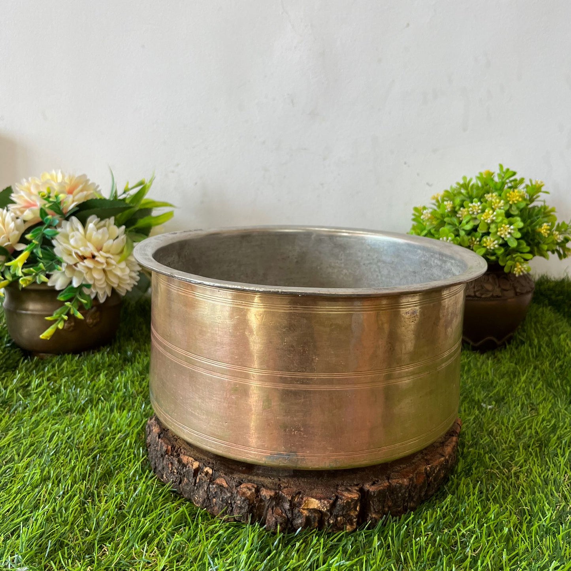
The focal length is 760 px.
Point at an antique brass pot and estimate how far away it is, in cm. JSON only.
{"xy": [306, 341], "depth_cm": 54.8}
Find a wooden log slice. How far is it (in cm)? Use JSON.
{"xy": [300, 485], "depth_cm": 59.0}
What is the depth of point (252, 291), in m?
0.53
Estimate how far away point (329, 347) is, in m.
0.55
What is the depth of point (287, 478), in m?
0.60
